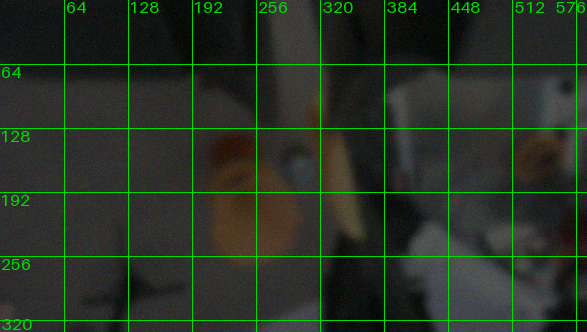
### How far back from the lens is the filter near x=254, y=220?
approx. 393 mm

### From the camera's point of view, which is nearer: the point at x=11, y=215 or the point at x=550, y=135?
the point at x=11, y=215

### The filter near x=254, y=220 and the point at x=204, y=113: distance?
approx. 209 mm

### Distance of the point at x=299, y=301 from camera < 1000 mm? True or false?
true

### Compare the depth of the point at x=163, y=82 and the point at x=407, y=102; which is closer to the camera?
the point at x=163, y=82

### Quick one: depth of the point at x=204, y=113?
approx. 491 mm

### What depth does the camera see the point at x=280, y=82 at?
approx. 503 mm

